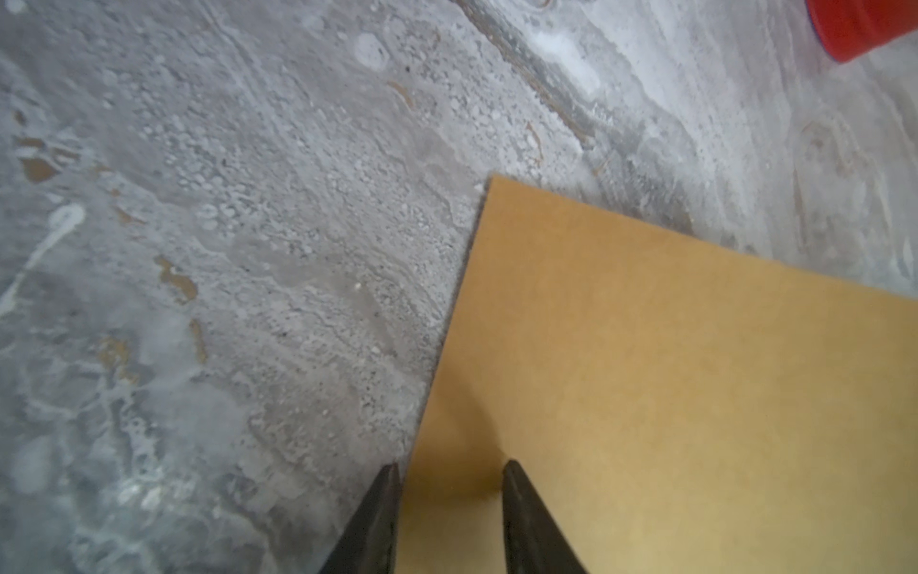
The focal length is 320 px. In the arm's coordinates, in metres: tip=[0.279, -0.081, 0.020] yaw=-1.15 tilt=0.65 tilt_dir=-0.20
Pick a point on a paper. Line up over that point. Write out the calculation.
Paper: at (693, 383)
Where the gripper would land: (444, 468)
Offset right in the image: about 0.088 m
Offset up in the image: about 0.020 m
Image right, in the arm's axes = (cos(yaw), sin(yaw)) = (cos(-1.15), sin(-1.15)) = (0.408, -0.913)
Image up, in the arm's axes = (-sin(yaw), cos(yaw)) = (0.913, 0.408)
Move = offset right * image right + offset up * image up = 0.088 * (0.408, -0.913) + 0.020 * (0.913, 0.408) = (0.054, -0.072) m
New position = tip + move = (0.279, -0.081) + (0.054, -0.072) = (0.333, -0.153) m
Distance to move = sqrt(0.054^2 + (-0.072)^2) = 0.090 m
Lined up to begin with (within 0.02 m)? 0.090 >= 0.02, so no
